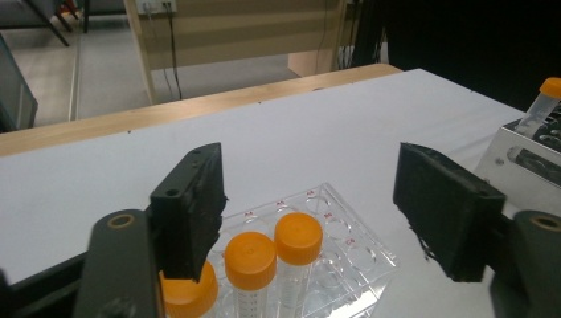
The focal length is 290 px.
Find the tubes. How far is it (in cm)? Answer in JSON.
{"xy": [249, 256], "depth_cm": 11.2}
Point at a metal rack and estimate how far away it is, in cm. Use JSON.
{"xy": [529, 159], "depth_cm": 28.7}
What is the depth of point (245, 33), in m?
1.554
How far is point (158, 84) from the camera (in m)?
1.630
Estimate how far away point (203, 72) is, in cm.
230.3
